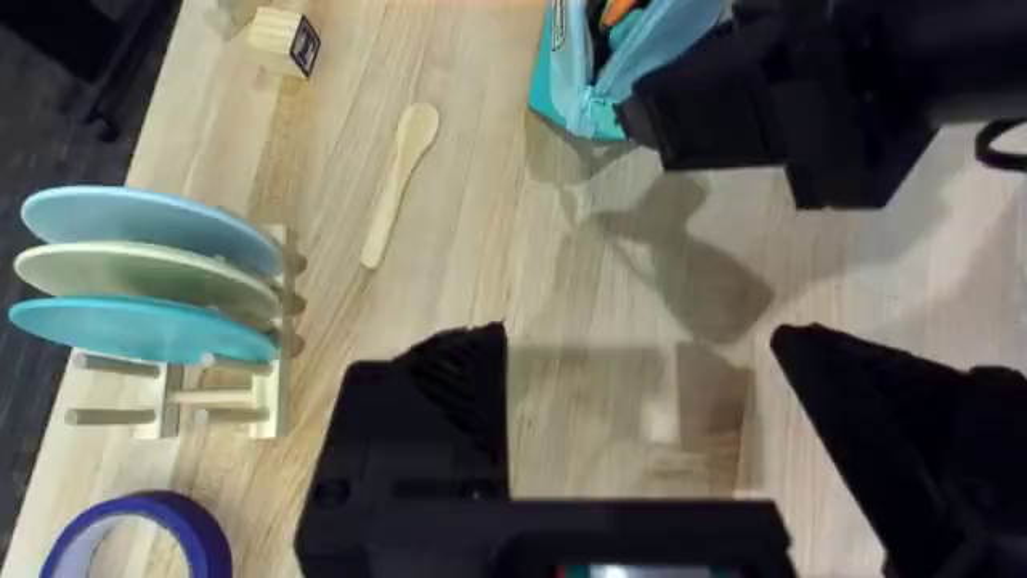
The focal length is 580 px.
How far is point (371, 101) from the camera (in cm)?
38.0
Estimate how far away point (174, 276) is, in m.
0.264
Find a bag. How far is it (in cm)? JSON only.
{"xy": [586, 73], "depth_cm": 30.5}
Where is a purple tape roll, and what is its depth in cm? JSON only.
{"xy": [119, 538], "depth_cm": 34.1}
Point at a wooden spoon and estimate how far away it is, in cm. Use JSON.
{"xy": [401, 169], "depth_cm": 36.5}
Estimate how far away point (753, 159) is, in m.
0.192
